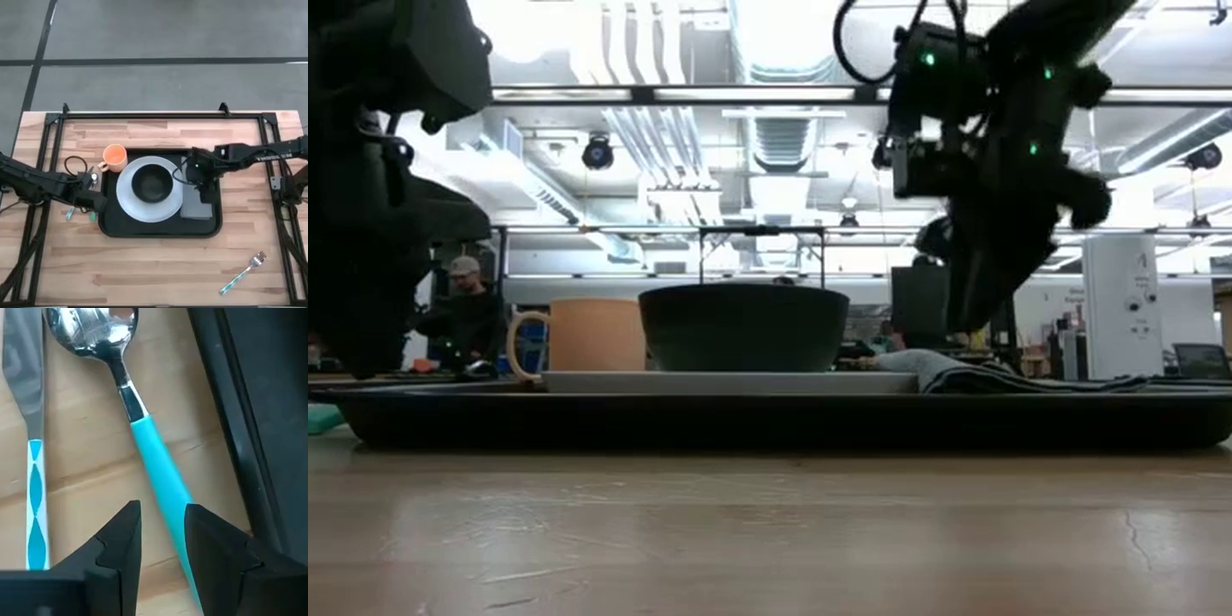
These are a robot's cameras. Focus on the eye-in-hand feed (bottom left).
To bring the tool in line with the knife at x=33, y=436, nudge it left.
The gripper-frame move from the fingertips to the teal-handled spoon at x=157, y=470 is 0.002 m left, 0.010 m up and 0.021 m forward.
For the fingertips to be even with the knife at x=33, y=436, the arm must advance 0.027 m.
